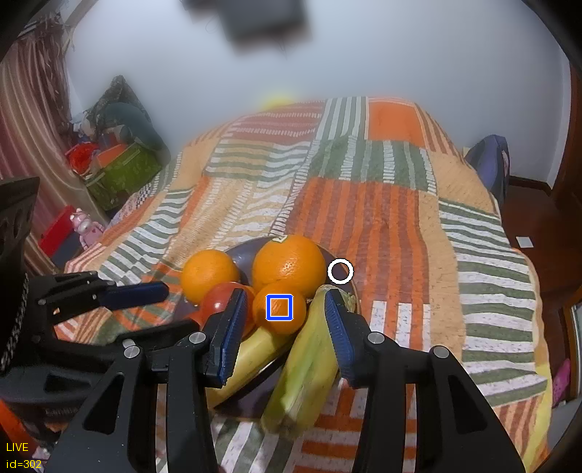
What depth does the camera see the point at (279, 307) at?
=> 0.142 m
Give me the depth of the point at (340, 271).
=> 0.201 m
